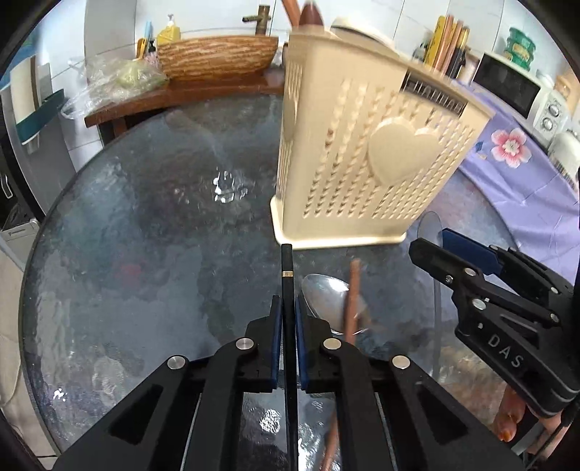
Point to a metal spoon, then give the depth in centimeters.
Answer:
[323,301], 16.0 centimeters

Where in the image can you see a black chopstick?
(287, 275)

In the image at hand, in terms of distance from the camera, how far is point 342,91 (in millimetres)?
81

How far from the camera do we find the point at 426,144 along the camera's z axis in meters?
0.108

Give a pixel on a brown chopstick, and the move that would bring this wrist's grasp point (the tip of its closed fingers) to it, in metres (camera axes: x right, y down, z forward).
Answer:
(352, 297), offset (0.049, 0.007, 0.034)

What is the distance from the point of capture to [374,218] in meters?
0.168

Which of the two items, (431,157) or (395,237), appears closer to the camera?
(431,157)

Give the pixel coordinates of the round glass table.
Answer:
(127, 236)

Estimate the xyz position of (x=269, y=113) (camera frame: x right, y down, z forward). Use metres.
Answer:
(-0.036, -0.240, 0.359)

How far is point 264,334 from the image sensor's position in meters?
0.084

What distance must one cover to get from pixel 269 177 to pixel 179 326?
176mm

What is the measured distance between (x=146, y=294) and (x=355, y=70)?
0.191 metres

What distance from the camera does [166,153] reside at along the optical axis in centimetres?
24.8

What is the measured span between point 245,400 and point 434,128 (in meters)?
0.202

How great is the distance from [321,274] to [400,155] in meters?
0.106

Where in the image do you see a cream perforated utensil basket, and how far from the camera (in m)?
[373,163], 0.119 m

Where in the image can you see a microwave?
[508,85]

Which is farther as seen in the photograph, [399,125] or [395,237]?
[395,237]

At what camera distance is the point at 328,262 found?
18.2cm

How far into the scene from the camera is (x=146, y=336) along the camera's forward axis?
4.83 inches

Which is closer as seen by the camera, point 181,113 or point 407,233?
point 407,233

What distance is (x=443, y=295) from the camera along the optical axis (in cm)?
17.8

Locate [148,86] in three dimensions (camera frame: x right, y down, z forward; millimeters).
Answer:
(-397, -443, 412)
